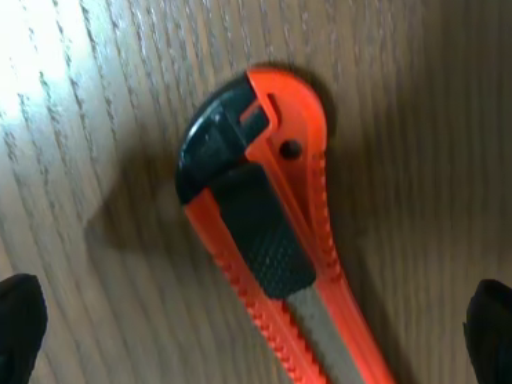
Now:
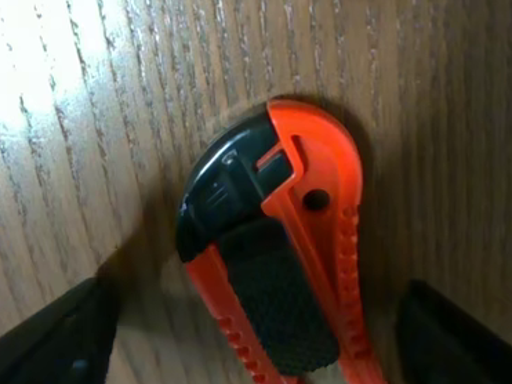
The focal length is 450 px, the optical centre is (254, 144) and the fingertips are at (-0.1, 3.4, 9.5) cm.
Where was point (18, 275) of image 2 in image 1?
[41, 228]
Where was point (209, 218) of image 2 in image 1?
[202, 166]
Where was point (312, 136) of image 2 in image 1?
[284, 93]
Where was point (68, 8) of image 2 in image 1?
out of view
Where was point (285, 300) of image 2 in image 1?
[269, 234]
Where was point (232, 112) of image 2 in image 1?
[218, 79]
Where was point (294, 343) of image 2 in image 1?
[279, 270]
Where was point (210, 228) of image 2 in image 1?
[204, 175]
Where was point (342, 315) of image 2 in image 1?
[317, 245]
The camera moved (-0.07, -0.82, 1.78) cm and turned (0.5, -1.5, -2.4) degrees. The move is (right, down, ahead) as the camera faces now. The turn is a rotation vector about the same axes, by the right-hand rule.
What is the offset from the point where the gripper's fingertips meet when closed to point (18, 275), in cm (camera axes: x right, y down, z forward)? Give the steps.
Match in image 1: (41, 228)
Lens distortion: small
Without the rotation = (41, 228) rotated by (-0.5, 1.5, 2.4) degrees = (52, 222)
Disparity in y = 222 - 275 = -53 px
Pixels from centre = 222 - 144 = 78 px
Depth = (focal length * move down - pixels from centre * move ahead) / disparity = (450 * (-0.82) - 78 * 1.78) / (-53) = (-369 - 138.84) / (-53) = -507.84 / (-53) = 9.6 cm
Right of the camera = (x - centre x) * depth / focal length = (18 - 254) * 9.6 / 450 = -5.0 cm
Down from the camera = (y - centre y) * depth / focal length = (275 - 144) * 9.6 / 450 = 2.8 cm
Offset = (right, down, depth) - fingertips = (-5.0, 2.8, 9.6) - (-0.1, 3.4, 9.5) = (-4.9, -0.6, 0.1) cm
If I closed now, would that point be between the fingertips? maybe
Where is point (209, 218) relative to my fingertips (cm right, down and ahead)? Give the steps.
Match in image 1: (202, 166)
Lens distortion: small
Without the rotation = (202, 166) rotated by (-0.5, 1.5, 2.4) degrees = (213, 168)
Disparity in y = 168 - 218 = -50 px
Pixels from centre = 168 - 144 = 24 px
Depth = (focal length * move down - pixels from centre * move ahead) / disparity = (450 * (-0.82) - 24 * 1.78) / (-50) = (-369 - 42.72) / (-50) = -411.72 / (-50) = 8.2 cm
Right of the camera = (x - centre x) * depth / focal length = (209 - 254) * 8.2 / 450 = -0.8 cm
Down from the camera = (y - centre y) * depth / focal length = (218 - 144) * 8.2 / 450 = 1.3 cm
Offset = (right, down, depth) - fingertips = (-0.8, 1.3, 8.2) - (-0.1, 3.4, 9.5) = (-0.7, -2.1, -1.3) cm
If I closed now, would that point be between the fingertips? no
